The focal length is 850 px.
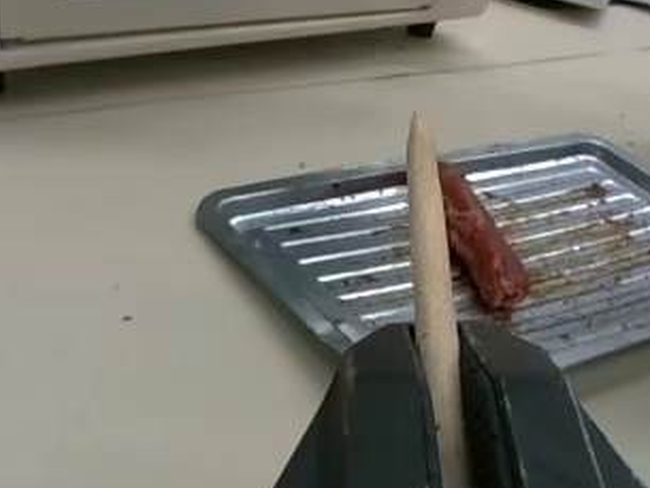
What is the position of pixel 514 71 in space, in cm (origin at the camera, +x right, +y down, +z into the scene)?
(11.9, -10.8, 53.0)

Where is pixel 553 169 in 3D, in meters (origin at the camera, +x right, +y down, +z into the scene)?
(0.111, -0.036, 0.407)

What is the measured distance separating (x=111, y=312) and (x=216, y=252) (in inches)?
2.02

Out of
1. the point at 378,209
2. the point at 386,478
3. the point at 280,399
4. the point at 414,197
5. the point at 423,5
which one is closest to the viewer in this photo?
the point at 386,478

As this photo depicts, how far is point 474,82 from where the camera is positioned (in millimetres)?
500

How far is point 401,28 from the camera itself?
1.842ft

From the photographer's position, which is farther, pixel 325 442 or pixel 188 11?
pixel 188 11

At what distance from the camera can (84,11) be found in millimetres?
367

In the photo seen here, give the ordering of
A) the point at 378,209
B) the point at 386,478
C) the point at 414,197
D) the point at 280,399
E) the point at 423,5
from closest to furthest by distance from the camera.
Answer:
the point at 386,478 → the point at 414,197 → the point at 280,399 → the point at 378,209 → the point at 423,5

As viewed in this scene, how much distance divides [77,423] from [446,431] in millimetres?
174

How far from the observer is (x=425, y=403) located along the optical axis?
0.243ft

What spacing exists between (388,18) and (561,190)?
16.3 centimetres

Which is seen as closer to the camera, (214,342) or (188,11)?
(214,342)

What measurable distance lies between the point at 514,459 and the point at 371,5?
0.435 meters

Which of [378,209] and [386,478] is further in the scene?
[378,209]

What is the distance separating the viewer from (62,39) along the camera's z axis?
371 mm

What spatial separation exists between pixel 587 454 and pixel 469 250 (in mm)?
243

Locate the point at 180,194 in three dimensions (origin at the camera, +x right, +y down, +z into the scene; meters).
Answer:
(-0.059, -0.019, 0.345)

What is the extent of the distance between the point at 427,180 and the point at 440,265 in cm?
3.5

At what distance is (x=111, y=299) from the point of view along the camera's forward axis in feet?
0.926

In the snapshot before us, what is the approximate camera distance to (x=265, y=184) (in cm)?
33.6

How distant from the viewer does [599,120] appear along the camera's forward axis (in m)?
0.483

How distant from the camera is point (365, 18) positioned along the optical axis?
1.573 feet
